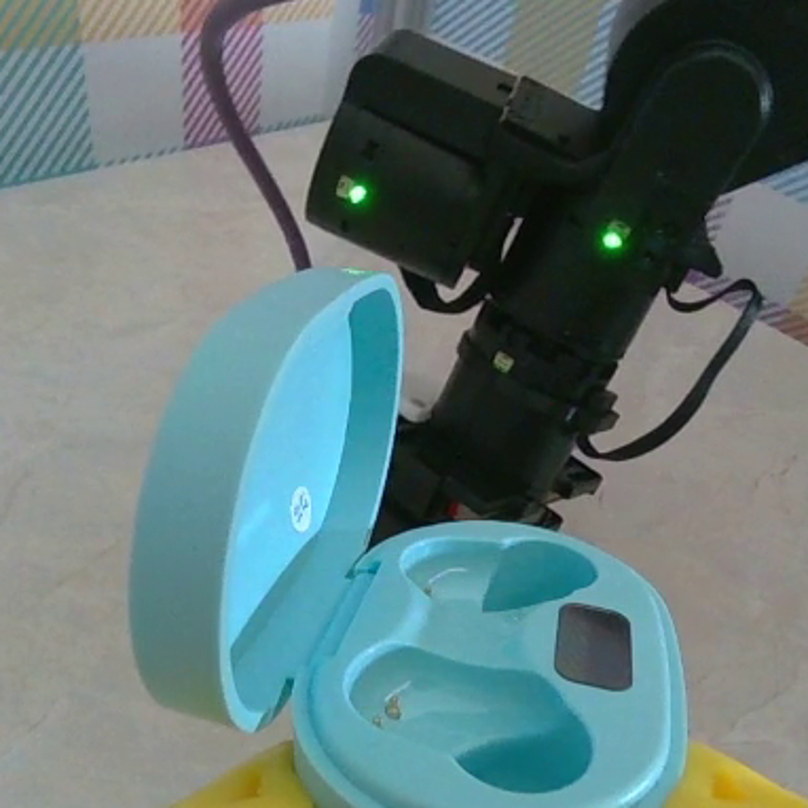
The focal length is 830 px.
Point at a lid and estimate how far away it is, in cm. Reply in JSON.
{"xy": [250, 390], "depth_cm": 6.7}
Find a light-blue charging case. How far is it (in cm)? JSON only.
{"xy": [481, 677], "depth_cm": 8.7}
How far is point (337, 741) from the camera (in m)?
0.07
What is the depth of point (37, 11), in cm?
55.1
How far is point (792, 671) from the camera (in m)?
0.41
